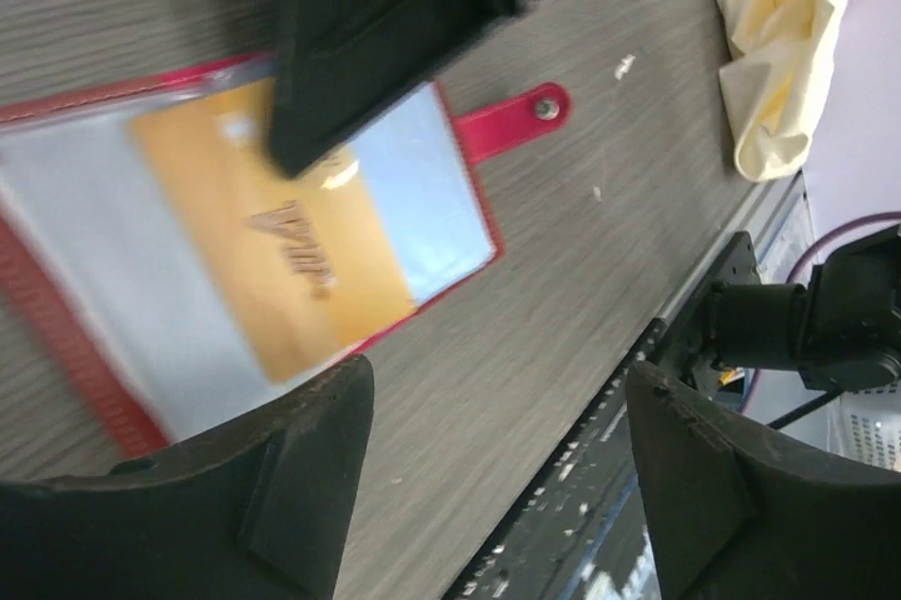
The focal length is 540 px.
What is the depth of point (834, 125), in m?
0.574
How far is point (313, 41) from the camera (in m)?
0.150
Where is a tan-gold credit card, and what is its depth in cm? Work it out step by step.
Location: (287, 234)
Endpoints: (216, 94), (352, 343)
Apparent size = sqrt((352 - 216)^2 + (343 - 94)^2) = 284 px
Physical size ≈ 8.5 cm
Depth = focal length * physical size / apparent size = 540 * 8.5 / 284 = 16.2 cm
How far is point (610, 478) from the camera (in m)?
0.321
